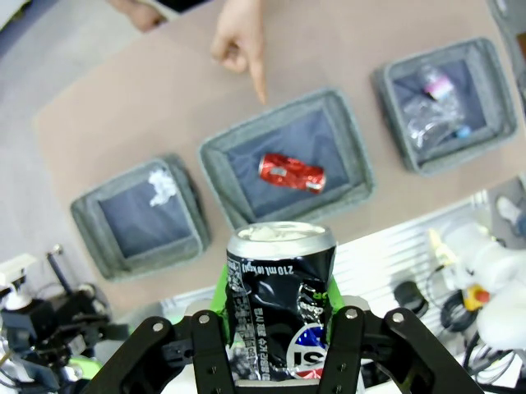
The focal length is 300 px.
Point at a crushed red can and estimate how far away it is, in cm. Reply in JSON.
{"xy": [283, 171], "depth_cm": 56.6}
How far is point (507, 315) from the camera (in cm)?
39.6
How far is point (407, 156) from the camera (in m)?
0.527
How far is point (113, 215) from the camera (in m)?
0.676
